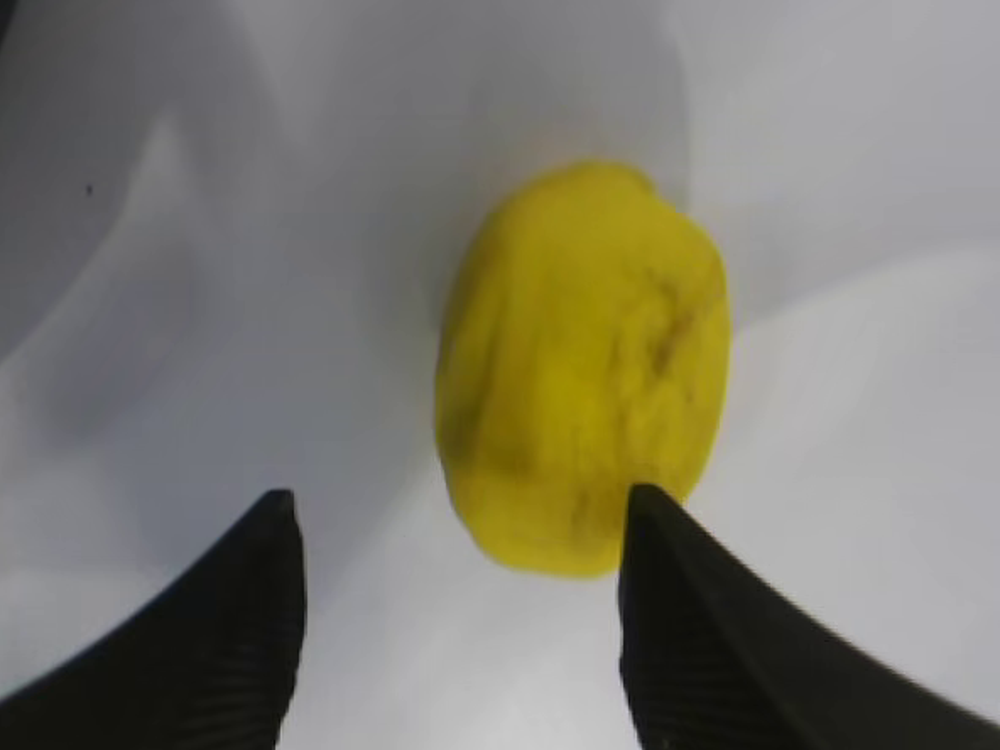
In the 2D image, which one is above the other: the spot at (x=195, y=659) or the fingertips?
the fingertips
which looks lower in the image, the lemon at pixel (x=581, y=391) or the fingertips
the fingertips
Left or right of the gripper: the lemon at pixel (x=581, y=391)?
right
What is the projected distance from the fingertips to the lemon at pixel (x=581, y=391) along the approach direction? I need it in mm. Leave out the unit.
8
